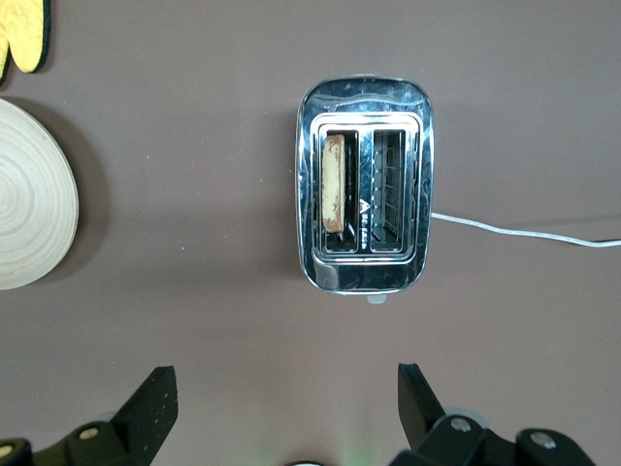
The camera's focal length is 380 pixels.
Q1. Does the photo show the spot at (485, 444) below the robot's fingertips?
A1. yes

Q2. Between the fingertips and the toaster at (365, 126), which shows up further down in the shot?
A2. the fingertips

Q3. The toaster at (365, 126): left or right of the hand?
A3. right

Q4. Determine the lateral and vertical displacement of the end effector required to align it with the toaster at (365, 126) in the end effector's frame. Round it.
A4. 3 inches right and 6 inches up

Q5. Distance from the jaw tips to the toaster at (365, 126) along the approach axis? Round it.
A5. 10 inches

